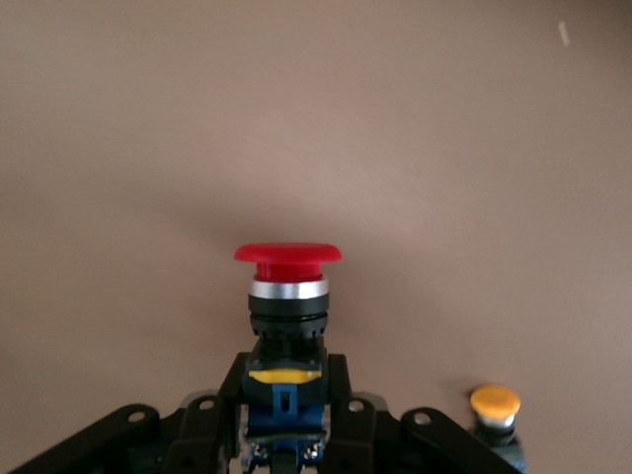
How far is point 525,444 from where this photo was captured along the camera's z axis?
35.9cm

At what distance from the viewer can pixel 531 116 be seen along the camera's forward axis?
328 millimetres

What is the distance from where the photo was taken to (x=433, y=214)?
33.7 cm

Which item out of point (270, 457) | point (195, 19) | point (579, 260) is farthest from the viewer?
point (579, 260)

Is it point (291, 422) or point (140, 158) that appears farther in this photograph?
point (140, 158)

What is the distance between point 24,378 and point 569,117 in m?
0.54

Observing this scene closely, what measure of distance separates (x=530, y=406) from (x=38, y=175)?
1.623ft

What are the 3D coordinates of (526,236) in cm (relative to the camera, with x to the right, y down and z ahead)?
(18.6, -0.2, 33.9)

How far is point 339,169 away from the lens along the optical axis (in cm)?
33.3

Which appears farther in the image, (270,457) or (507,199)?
(507,199)

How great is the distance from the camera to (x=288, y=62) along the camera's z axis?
32.3 centimetres

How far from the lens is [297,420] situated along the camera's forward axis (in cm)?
12.5

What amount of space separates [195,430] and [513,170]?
32.6 cm

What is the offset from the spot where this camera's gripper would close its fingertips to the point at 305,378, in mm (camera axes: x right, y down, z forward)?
(7, -14, -39)

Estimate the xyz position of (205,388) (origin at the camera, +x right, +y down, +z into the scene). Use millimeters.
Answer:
(-104, 139, 353)

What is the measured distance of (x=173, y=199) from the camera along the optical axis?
33.5cm

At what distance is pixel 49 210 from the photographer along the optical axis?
0.34m

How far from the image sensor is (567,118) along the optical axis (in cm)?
32.8

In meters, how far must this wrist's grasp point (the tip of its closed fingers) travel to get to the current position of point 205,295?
0.20

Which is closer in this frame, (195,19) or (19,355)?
(195,19)

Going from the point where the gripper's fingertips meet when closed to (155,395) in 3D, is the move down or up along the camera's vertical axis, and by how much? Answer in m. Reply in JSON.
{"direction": "down", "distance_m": 0.087}

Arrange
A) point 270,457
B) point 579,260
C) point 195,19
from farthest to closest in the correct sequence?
point 579,260
point 195,19
point 270,457

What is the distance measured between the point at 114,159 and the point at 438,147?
28.3cm

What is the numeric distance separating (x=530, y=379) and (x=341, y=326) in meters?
0.18

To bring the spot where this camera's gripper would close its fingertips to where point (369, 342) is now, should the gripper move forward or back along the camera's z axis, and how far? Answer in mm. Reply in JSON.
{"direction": "forward", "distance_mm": 185}

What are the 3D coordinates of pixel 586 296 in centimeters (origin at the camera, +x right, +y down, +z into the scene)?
(24.3, 5.3, 34.4)

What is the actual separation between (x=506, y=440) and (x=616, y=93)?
12.43 inches
